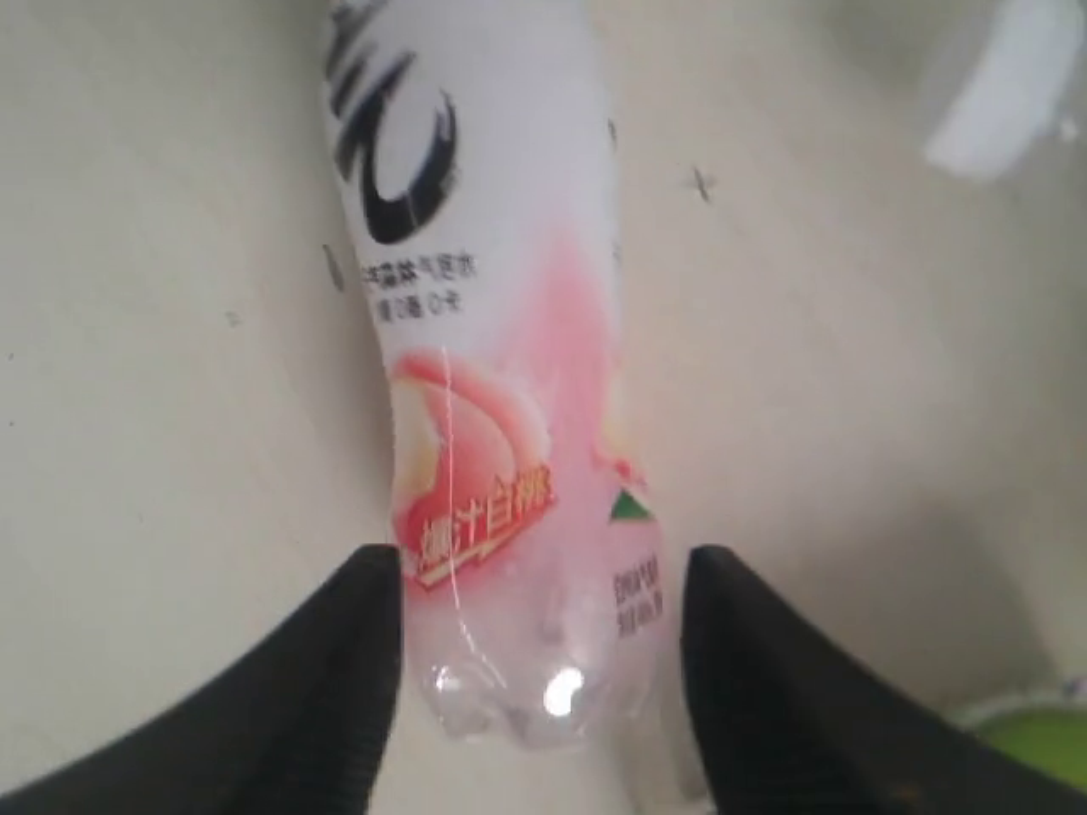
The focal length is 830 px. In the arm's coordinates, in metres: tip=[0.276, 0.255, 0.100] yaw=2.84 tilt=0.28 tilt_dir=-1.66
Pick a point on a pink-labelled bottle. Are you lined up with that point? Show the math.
Pink-labelled bottle: pixel (491, 427)
Going straight down, the gripper lands at: (549, 503)
Error right in the picture ≈ -0.012 m
Error up in the picture ≈ 0.016 m
Picture right, in the arm's axes = (cos(yaw), sin(yaw)) = (cos(2.84), sin(2.84)) = (-0.955, 0.297)
Picture up, in the arm's axes = (-sin(yaw), cos(yaw)) = (-0.297, -0.955)
Move = error right × picture right + error up × picture up = -0.012 × (-0.955, 0.297) + 0.016 × (-0.297, -0.955) = (0.007, -0.019) m
New position = tip + move = (0.276, 0.255) + (0.007, -0.019) = (0.283, 0.236) m
Distance to move = √(0.007² + (-0.019)²) = 0.02025 m
Lined up (within 0.02 m)? 0.02025 ≥ 0.02, so no
